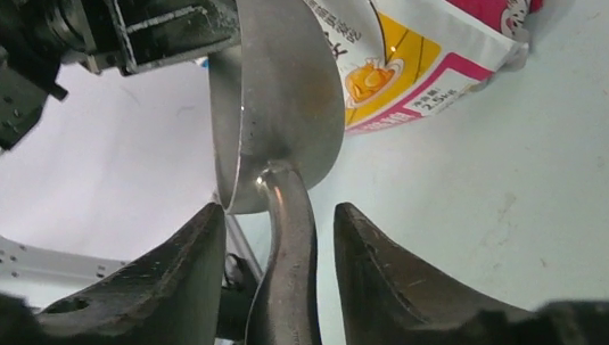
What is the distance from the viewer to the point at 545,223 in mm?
361

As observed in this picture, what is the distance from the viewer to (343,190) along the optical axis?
582 mm

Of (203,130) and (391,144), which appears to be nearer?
(391,144)

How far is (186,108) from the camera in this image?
825 millimetres

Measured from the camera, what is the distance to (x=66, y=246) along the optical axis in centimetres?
86.1

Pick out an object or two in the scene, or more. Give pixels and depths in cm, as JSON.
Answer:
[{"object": "scoop", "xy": [289, 79], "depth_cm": 17.9}]

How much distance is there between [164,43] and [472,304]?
0.769 ft

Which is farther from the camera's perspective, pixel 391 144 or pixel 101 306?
pixel 391 144

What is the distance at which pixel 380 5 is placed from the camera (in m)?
0.355

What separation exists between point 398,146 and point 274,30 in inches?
14.04

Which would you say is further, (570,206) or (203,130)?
(203,130)

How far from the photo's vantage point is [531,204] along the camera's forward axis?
0.376 metres

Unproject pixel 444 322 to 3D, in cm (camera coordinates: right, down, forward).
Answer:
(1.8, 1.9, 6.4)

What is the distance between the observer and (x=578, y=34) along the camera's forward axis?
1.254 ft

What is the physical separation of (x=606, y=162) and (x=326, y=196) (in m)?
0.326

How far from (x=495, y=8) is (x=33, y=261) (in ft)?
1.691

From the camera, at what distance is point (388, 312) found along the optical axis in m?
0.073

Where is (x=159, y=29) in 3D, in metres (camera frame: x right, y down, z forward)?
(-0.080, -0.079, 0.264)
